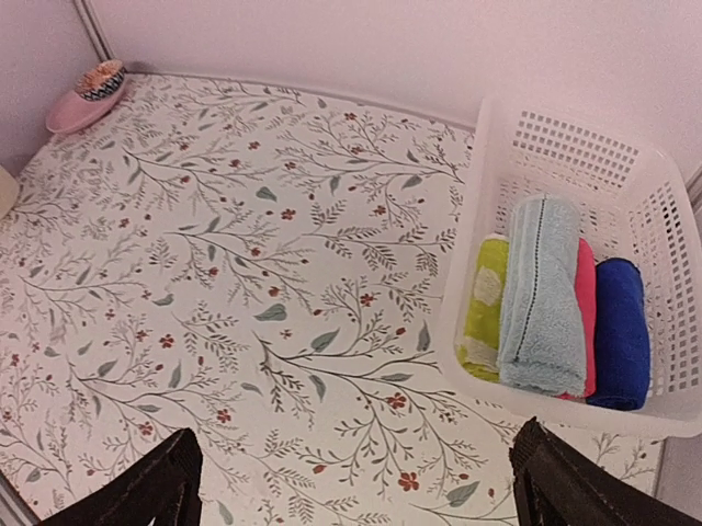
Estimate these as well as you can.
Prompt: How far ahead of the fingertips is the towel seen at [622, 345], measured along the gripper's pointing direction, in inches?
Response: 5.8 inches along the approach axis.

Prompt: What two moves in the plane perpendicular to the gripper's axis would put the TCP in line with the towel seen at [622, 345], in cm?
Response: Shift 24.0 centimetres to the right and 9.6 centimetres down.

